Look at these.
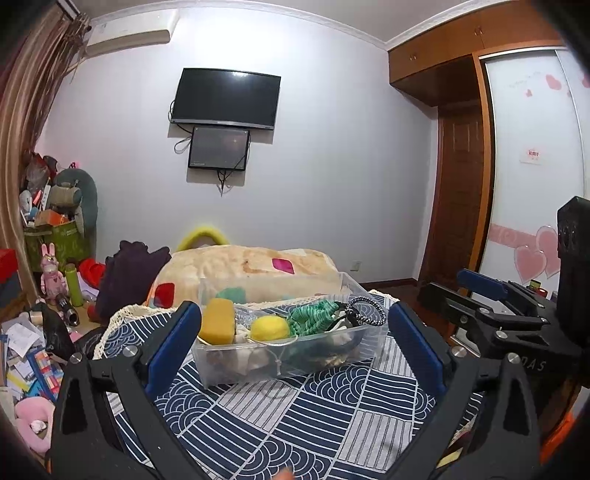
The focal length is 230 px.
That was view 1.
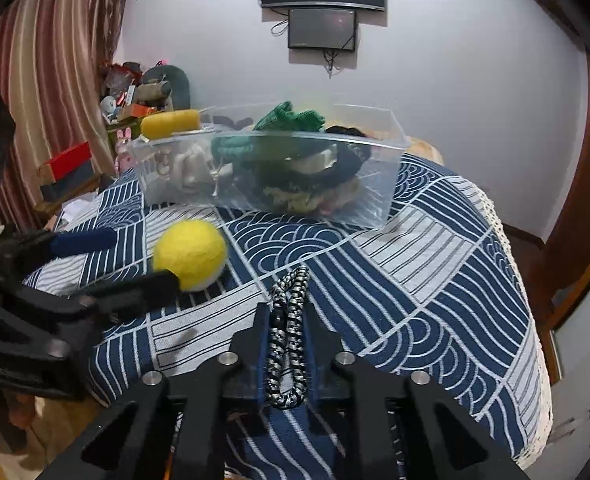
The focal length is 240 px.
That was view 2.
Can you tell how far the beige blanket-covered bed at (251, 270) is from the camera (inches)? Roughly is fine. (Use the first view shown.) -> around 31 in
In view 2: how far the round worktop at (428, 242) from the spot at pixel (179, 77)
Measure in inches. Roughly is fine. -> around 73 in
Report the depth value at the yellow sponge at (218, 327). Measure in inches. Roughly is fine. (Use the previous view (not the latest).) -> around 8 in
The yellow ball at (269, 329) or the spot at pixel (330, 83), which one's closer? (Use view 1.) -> the yellow ball at (269, 329)
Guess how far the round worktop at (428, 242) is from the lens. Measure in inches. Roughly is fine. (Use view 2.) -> around 6 in
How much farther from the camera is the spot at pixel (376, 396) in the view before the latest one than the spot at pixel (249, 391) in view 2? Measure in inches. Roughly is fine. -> 6 in
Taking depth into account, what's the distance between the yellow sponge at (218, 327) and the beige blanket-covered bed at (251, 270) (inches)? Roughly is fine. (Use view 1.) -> around 23 in
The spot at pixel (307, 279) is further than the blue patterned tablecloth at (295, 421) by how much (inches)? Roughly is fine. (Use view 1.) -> around 8 in
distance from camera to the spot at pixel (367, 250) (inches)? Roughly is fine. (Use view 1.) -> around 79 in
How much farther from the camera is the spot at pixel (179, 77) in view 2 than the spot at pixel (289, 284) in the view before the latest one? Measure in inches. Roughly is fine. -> 36 in
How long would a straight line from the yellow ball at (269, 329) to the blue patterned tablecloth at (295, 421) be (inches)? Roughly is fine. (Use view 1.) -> around 4 in
